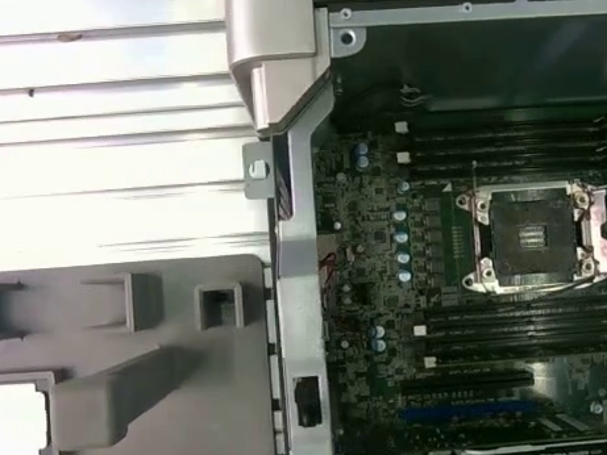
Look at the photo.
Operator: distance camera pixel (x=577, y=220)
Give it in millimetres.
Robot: Seen from the camera, pixel (x=577, y=220) lies at a depth of 350 millimetres.
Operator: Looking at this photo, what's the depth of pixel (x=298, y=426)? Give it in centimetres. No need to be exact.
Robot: Measured from the camera, pixel (x=298, y=426) is 20 centimetres away.
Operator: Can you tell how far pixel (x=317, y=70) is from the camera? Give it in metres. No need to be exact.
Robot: Pixel (x=317, y=70) lies at roughly 0.22 metres from the camera.
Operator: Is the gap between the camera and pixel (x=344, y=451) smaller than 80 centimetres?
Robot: Yes.
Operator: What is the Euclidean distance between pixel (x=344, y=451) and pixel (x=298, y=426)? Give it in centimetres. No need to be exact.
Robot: The vector from pixel (x=344, y=451) to pixel (x=298, y=426) has a length of 16 centimetres.
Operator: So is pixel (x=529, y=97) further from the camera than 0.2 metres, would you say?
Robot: Yes.
